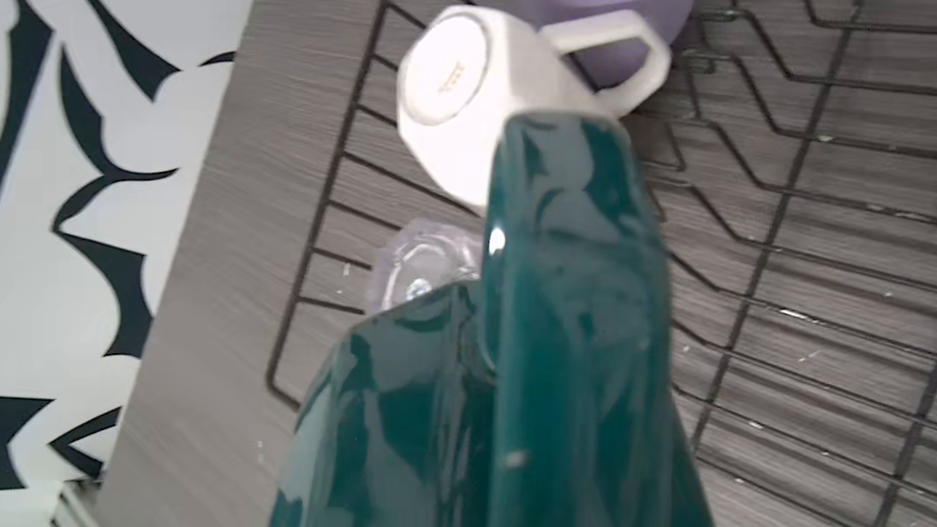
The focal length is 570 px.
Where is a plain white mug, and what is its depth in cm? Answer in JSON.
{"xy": [481, 68], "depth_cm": 22.0}
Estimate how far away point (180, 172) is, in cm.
59.4
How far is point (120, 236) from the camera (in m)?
0.572
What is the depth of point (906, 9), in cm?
26.7
